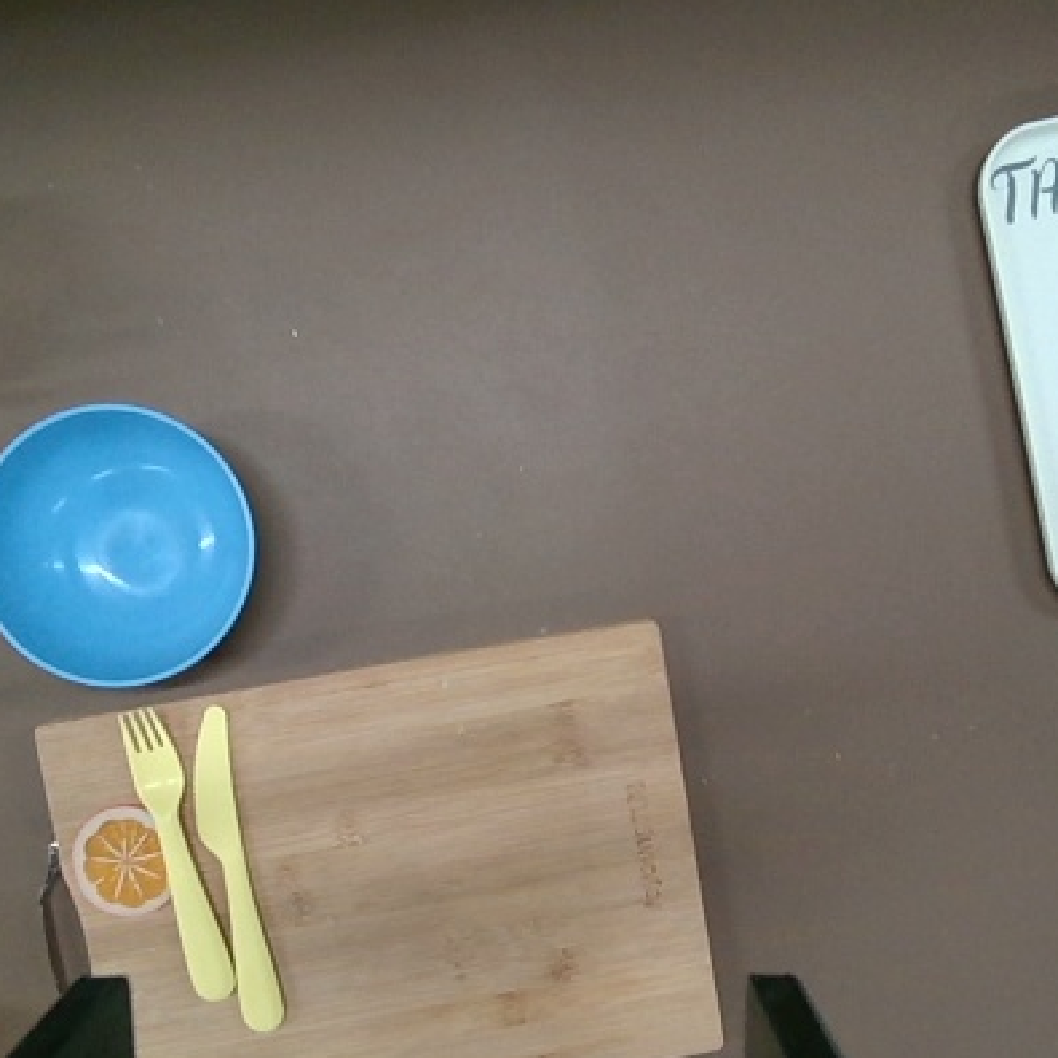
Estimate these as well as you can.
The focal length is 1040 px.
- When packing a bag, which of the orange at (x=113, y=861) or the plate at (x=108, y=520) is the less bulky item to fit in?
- the orange
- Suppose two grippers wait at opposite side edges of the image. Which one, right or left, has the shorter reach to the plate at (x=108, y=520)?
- left
